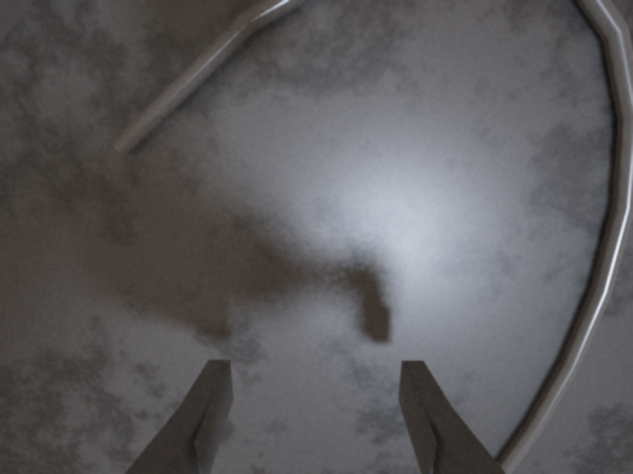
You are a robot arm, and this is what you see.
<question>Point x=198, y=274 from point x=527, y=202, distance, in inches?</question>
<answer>Approx. 5.4 inches.</answer>
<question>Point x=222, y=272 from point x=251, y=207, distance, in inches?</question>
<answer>Approx. 1.2 inches.</answer>
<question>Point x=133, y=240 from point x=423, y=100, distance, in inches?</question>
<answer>Approx. 5.1 inches.</answer>
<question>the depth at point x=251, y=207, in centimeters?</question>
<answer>Approx. 13.2 centimeters.</answer>
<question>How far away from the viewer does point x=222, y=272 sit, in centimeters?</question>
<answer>Approx. 14.0 centimeters.</answer>
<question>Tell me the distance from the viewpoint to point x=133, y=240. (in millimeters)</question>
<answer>Approx. 137 millimeters.</answer>
